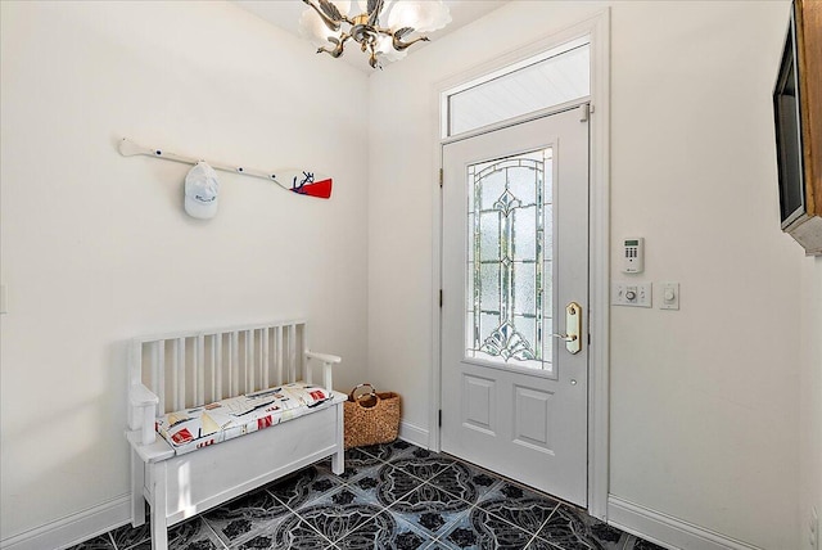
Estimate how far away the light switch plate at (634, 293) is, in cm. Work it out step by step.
Opposite edges: (611, 294), (652, 294)
True size ≈ 19.5 cm
Size in the image = 652 - 611 = 41 px
Focal length ≈ 410 px
Depth = focal length × true size / size in the image = 410 × 19.5 / 41 = 195.0 cm
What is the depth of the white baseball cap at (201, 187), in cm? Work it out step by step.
Opposite edges: (202, 161), (200, 220)
True size ≈ 31.3 cm
Size in the image = √((202 - 200)² + (220 - 161)²) = 59 px
Depth = focal length × true size / size in the image = 410 × 31.3 / 59 = 217.5 cm
